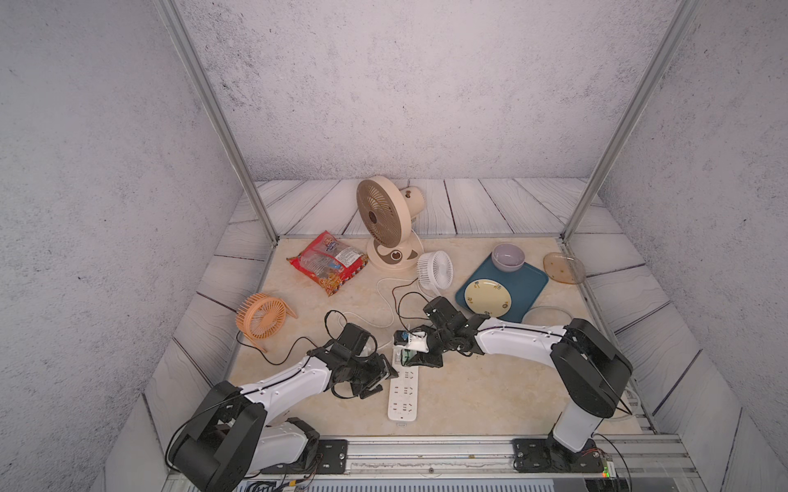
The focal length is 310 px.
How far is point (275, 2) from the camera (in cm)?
71.7
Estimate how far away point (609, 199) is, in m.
1.021
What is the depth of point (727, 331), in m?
0.653
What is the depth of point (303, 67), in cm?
82.2
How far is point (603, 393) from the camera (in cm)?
45.9
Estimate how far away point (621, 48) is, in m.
0.790
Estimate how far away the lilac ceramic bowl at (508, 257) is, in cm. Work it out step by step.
Physical size ≈ 12.1 cm
Edge pixels: (490, 257), (525, 257)
Apparent size = 525 − 490 = 35 px
Depth = focal length × physical size ÷ apparent size = 310 × 12.1 ÷ 35 = 107.2 cm
